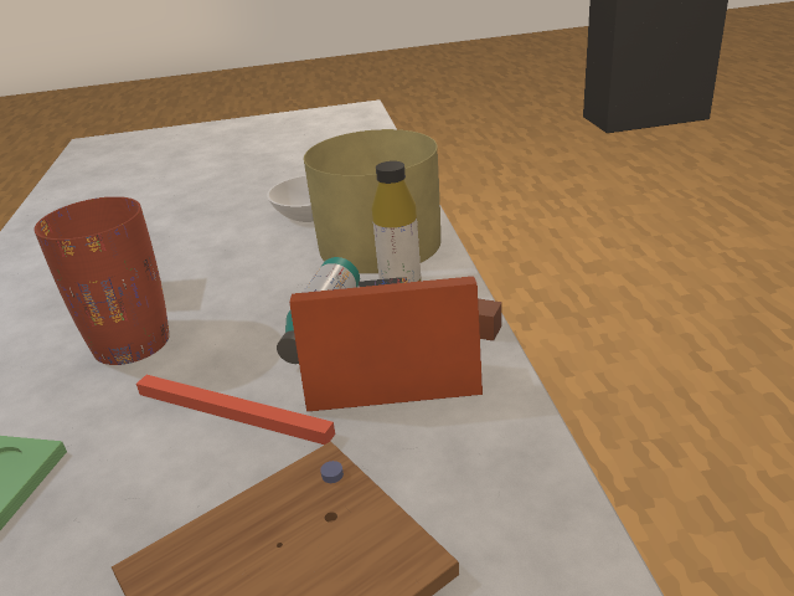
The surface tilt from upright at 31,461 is 90 degrees.
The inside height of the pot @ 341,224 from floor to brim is 118 mm.
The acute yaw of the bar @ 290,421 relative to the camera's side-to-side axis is 24 degrees.
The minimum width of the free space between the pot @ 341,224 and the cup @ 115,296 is 195 mm.
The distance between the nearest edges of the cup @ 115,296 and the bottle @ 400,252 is 225 mm.
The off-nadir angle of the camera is 59 degrees.
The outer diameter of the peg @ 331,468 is 17 mm.
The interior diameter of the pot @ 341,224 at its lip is 157 mm.
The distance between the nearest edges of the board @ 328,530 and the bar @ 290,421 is 11 mm.
